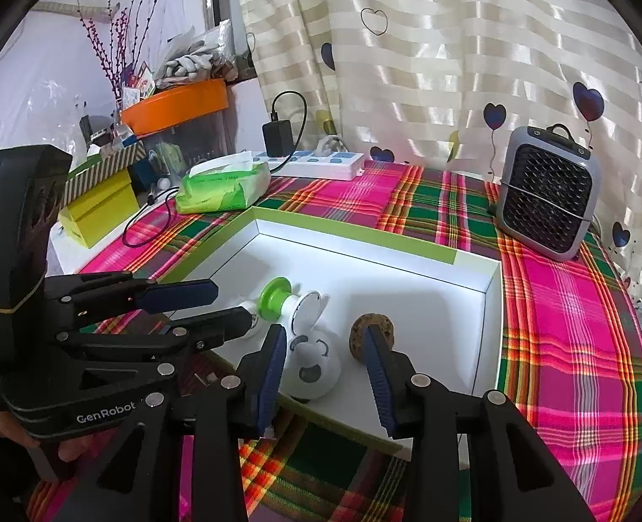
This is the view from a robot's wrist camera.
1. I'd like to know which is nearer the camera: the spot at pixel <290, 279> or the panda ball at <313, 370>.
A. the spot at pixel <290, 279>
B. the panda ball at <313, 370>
B
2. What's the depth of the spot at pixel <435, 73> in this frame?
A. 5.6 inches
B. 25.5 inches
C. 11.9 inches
C
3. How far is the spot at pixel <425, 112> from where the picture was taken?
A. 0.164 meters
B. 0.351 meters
B
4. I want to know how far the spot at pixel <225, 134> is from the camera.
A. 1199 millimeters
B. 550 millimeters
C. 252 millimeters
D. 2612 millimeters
B
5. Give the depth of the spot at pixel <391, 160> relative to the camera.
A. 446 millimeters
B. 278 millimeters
A
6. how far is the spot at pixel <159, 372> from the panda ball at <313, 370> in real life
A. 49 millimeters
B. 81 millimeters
B
